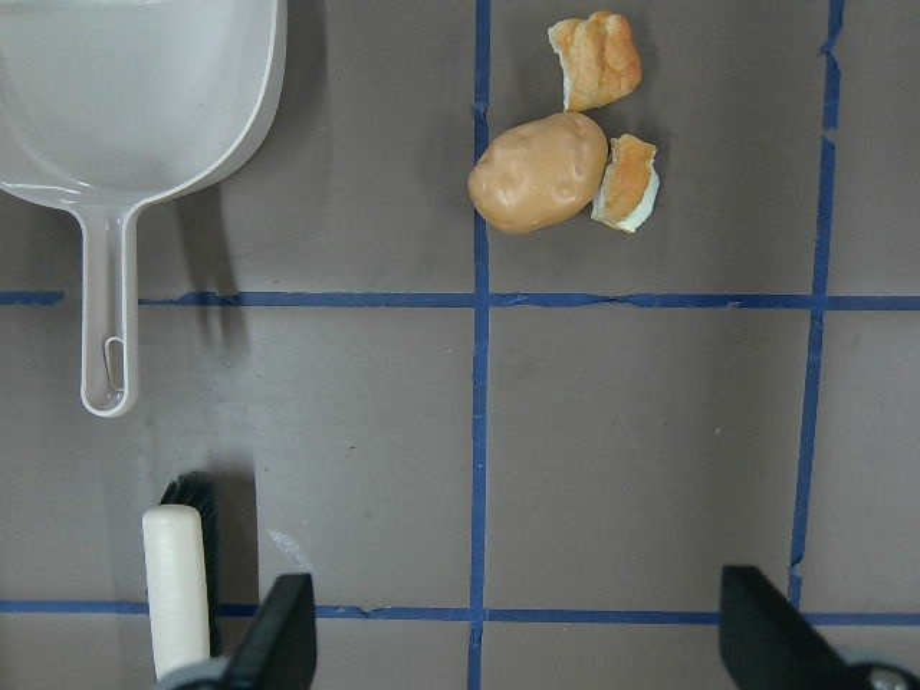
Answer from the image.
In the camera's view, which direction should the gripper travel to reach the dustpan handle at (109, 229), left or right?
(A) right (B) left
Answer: B
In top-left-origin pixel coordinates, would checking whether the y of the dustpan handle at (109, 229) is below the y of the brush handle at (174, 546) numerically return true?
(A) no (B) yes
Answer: B
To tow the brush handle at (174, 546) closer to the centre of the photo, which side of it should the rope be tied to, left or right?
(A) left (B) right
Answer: B
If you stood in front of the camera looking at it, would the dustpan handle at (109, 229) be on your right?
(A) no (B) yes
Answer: B
